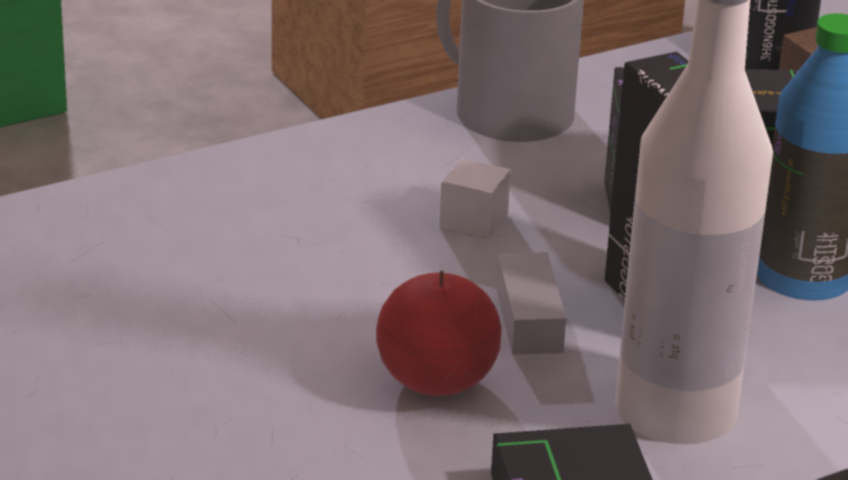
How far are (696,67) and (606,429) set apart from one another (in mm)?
222

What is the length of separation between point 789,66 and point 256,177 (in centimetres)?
40.6

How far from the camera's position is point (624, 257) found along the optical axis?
4.888 ft

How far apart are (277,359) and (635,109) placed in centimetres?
27.7

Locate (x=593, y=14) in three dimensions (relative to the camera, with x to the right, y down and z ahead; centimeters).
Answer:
(22.0, -29.3, 293.5)

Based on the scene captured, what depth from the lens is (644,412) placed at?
136.9 cm

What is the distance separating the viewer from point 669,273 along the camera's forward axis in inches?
51.65

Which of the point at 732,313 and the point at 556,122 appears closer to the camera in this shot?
the point at 732,313

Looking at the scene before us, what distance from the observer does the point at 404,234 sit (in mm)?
1565

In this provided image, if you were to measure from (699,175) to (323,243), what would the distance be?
14.13 inches

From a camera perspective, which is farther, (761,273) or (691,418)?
(761,273)

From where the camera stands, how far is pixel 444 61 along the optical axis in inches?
112.12

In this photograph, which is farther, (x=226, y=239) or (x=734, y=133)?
(x=226, y=239)

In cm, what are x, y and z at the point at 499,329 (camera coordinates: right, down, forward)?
(4.6, 5.5, 138.8)

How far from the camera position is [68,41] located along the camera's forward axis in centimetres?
310.5

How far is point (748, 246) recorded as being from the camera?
1.309m

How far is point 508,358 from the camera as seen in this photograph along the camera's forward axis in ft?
4.731

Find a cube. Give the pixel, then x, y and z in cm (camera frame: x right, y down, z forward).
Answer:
[474,198], at (3.5, -2.8, 155.0)
